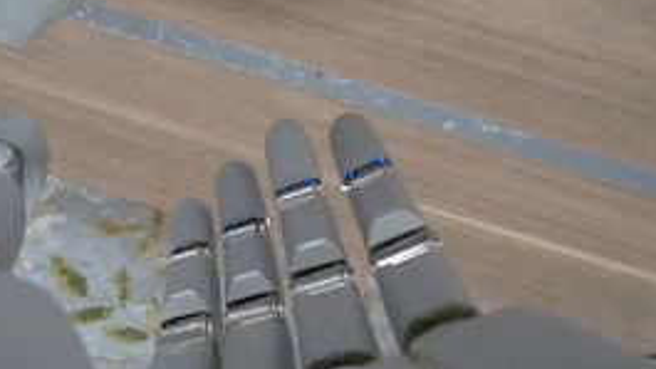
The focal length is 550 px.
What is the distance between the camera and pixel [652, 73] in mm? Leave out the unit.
264
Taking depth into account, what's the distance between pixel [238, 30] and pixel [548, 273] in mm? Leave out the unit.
311
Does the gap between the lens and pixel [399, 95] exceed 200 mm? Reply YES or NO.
YES
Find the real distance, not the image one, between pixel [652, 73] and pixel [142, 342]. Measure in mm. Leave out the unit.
362
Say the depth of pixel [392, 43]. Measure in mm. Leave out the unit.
265
